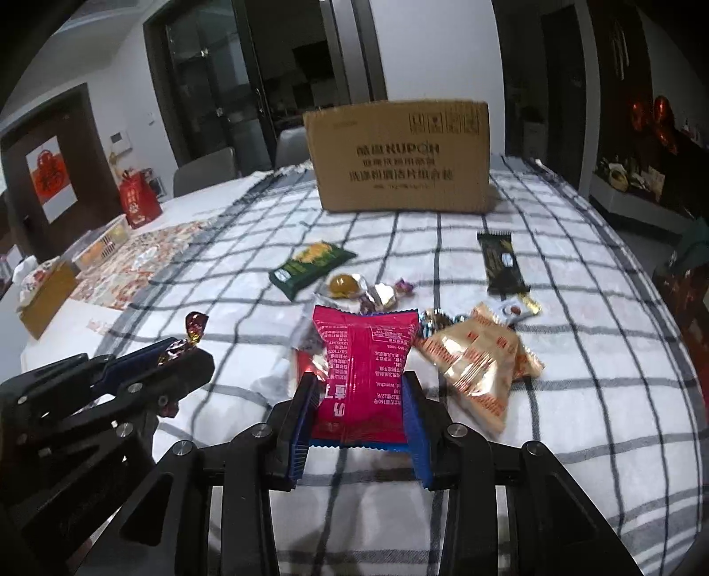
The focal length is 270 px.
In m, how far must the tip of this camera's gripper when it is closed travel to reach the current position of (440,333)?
0.057

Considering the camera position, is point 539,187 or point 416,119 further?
point 539,187

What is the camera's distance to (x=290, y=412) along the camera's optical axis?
88 millimetres

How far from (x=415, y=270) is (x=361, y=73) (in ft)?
4.728

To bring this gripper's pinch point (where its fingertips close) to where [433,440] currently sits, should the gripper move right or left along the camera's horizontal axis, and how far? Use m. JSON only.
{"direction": "right", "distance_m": 0.022}

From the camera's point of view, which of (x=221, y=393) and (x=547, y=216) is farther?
(x=547, y=216)

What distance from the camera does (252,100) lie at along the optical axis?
1.249 m

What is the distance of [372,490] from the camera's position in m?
0.128

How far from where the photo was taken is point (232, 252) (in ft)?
1.176

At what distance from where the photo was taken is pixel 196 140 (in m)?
1.482

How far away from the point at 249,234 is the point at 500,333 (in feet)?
1.237

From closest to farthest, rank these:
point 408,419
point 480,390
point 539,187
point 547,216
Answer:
1. point 408,419
2. point 480,390
3. point 547,216
4. point 539,187

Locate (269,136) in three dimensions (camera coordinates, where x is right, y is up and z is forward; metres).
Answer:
(-0.557, 1.058, 1.408)

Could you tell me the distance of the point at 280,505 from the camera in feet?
0.411

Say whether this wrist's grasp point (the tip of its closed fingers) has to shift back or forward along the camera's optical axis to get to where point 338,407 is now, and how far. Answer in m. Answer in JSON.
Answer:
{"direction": "back", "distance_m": 0.027}

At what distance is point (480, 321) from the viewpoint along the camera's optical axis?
0.159 metres

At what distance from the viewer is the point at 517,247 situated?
0.265m

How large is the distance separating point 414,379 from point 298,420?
4.9 centimetres

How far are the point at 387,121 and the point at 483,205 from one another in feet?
0.525

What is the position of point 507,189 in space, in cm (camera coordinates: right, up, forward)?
(25.1, 19.6, 38.4)

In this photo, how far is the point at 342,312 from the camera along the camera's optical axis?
139 mm

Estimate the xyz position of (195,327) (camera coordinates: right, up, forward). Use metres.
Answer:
(-0.081, -0.011, 0.119)

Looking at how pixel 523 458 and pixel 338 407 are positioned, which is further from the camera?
pixel 338 407

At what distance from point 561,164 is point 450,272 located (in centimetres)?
318.9

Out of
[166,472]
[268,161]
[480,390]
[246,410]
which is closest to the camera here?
[166,472]

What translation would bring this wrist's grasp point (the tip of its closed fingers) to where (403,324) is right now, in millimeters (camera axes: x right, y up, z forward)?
(21, 27, 6)

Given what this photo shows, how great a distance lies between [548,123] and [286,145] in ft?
10.706
